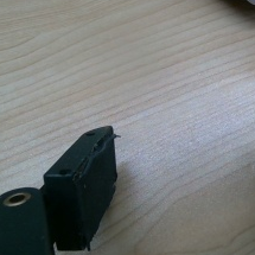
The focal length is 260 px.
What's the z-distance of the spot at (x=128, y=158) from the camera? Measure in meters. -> 0.111 m
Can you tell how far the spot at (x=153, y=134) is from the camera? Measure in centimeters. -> 11.5 cm
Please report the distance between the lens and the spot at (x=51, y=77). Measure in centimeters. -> 14.0 cm
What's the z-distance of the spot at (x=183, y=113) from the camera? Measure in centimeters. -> 11.9 cm
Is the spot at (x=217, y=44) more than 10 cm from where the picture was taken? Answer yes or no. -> yes
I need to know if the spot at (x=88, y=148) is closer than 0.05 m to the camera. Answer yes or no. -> no
